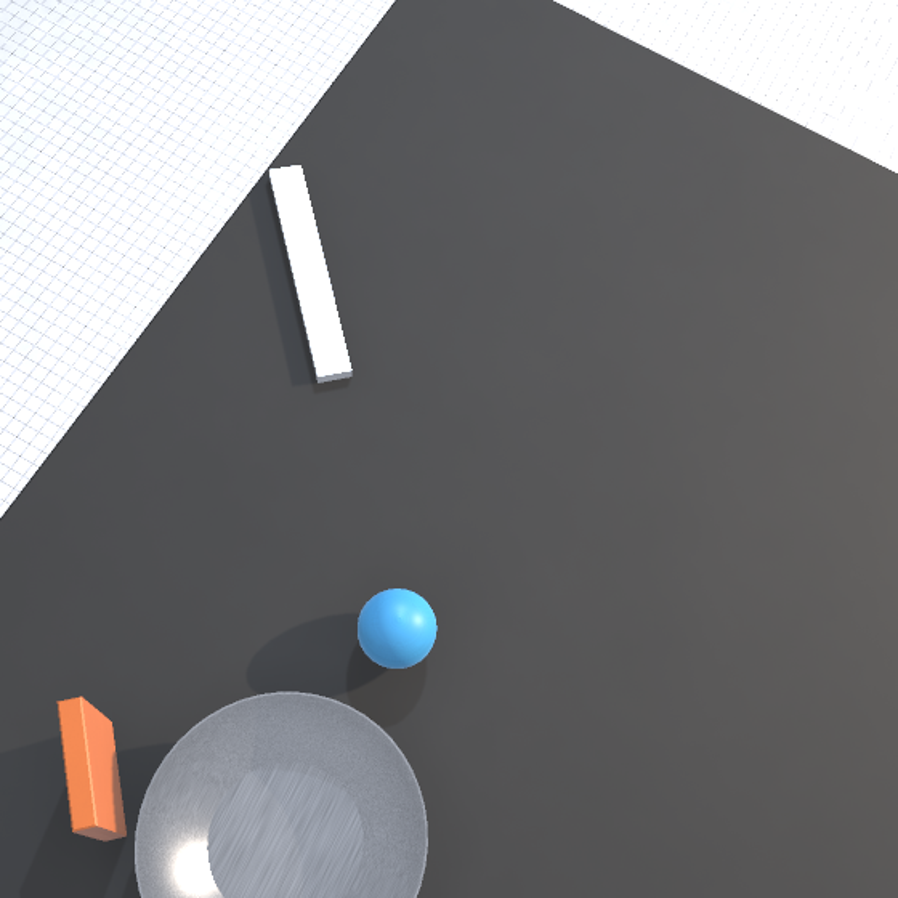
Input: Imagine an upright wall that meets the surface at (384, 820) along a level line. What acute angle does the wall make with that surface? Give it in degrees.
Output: 50
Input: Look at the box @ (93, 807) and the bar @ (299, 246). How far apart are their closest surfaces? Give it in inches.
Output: 8
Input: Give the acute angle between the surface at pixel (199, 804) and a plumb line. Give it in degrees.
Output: 52
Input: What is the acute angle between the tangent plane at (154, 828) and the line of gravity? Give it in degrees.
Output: 35
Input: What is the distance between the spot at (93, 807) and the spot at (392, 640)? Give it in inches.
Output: 6
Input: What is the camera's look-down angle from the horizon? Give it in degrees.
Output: 68
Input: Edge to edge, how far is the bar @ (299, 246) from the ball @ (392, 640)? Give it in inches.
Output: 5
